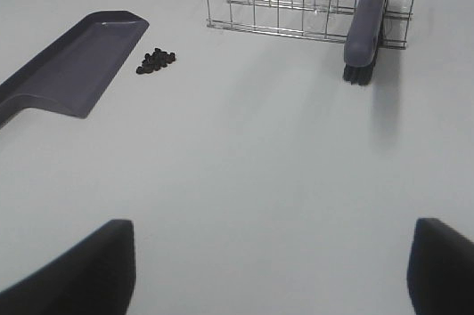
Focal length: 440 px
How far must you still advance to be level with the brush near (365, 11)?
around 0.394 m

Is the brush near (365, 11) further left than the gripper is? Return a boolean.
false

